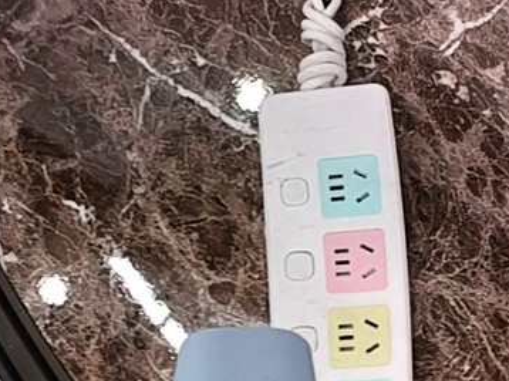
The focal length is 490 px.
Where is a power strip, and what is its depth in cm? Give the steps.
Position in the image: (337, 266)
Edges: (270, 315), (408, 307)
Span in the image = √((408 − 270)² + (315 − 307)²) = 138 px
Physical span ≈ 7.7 cm
Depth = focal length × physical span / span in the image = 490 × 7.7 / 138 = 27.3 cm
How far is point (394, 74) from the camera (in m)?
0.302
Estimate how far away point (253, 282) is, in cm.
30.3
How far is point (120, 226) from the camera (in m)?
0.328
